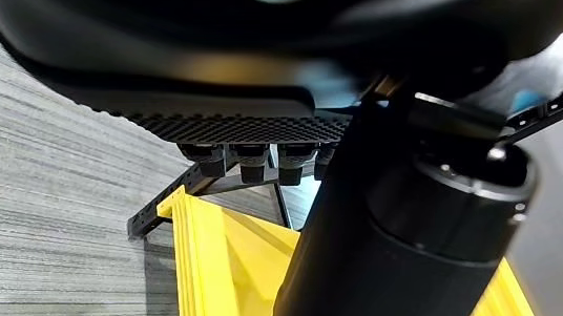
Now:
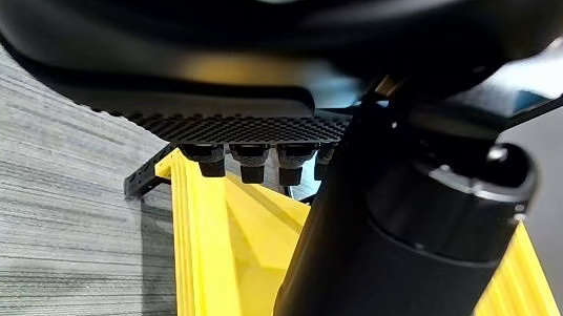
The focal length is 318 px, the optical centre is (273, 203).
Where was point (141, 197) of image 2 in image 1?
[144, 237]
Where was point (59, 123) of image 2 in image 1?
[65, 171]
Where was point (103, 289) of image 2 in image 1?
out of view
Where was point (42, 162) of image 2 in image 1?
[49, 209]
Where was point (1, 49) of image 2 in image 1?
[10, 106]
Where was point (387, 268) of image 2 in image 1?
on the gripper
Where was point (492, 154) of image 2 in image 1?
on the gripper
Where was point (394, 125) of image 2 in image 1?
on the gripper
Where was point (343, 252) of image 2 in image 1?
on the gripper
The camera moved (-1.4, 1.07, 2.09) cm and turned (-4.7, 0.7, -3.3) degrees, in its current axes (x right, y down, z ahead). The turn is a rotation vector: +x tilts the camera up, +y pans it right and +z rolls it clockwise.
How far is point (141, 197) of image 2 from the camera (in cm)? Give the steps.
In image 1: (144, 237)
Lens distortion: small
With the camera's turn undone = (144, 237) rotated by (4.7, -0.7, 3.3) degrees = (139, 203)
Disparity in y = 203 - 197 = 6 px, too small to triangulate
Estimated depth: about 69.6 cm
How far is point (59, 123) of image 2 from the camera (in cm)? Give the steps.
In image 1: (65, 171)
Lens distortion: small
With the camera's turn undone = (65, 171) rotated by (4.7, -0.7, 3.3) degrees = (60, 132)
Disparity in y = 132 - 123 = 9 px, too small to triangulate
Estimated depth: about 62.1 cm
